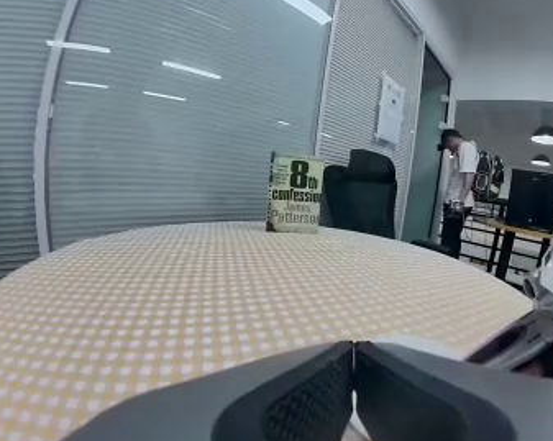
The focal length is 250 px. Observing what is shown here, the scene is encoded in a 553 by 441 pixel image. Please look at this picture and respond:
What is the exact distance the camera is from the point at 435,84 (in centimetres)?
198.8

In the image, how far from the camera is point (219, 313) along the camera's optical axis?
1.042ft

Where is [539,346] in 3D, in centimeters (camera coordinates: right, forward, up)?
(15.3, 8.6, -8.0)

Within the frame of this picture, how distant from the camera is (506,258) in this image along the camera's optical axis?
1.601m

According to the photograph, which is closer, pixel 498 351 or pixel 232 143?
pixel 498 351

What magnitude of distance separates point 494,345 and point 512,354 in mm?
35

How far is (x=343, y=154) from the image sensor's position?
52.30 inches

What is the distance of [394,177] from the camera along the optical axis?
1.296m

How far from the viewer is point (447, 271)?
467 mm

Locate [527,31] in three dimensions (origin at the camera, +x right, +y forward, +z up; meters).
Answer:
(2.492, 1.373, 2.115)

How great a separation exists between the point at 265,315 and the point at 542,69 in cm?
327.0

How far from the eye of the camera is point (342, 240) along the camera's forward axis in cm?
73.4

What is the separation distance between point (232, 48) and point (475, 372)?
3.655ft

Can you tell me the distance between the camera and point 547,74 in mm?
1317

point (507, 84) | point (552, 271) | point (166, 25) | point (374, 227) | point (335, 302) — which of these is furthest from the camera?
point (507, 84)

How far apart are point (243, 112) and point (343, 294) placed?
837 mm

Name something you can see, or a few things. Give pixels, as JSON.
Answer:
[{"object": "person", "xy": [457, 174]}]
